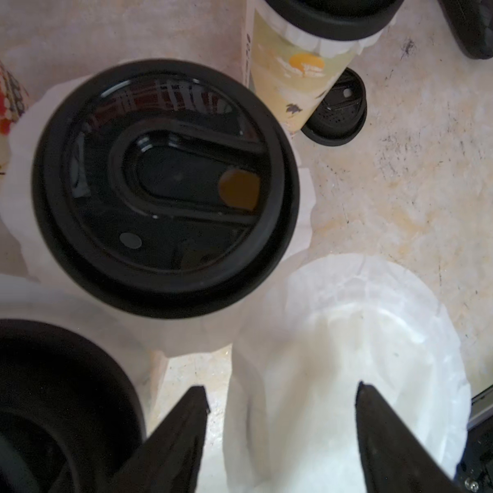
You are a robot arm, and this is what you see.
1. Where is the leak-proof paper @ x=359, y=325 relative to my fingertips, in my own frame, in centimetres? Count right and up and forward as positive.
3.3, 0.9, 2.5
